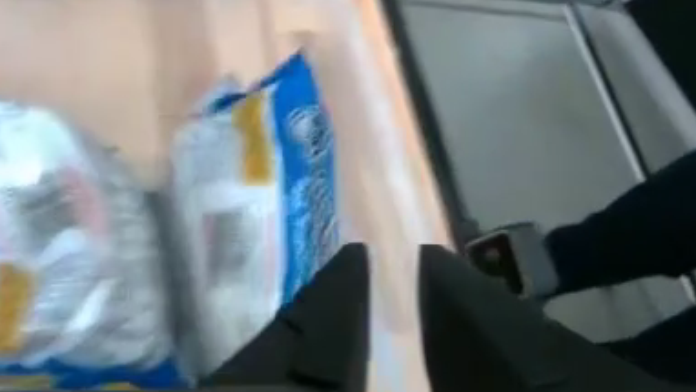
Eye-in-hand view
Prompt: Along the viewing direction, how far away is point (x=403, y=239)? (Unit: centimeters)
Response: It's about 39.6 centimeters away.

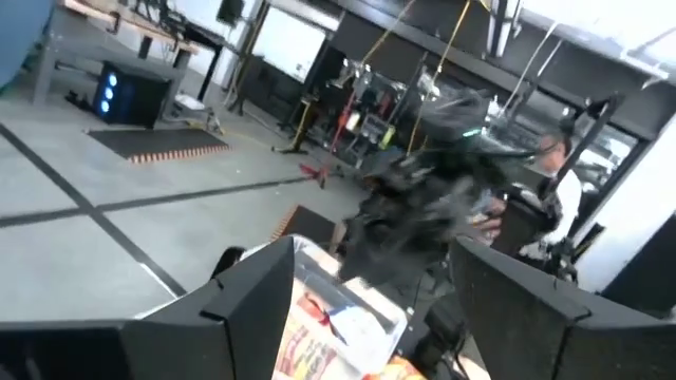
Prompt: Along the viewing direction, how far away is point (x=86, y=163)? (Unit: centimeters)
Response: It's about 219.8 centimeters away.

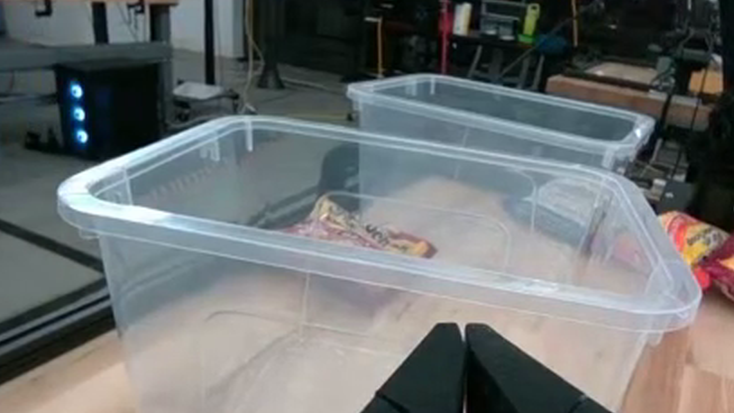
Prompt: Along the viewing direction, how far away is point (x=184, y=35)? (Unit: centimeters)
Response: It's about 470.9 centimeters away.

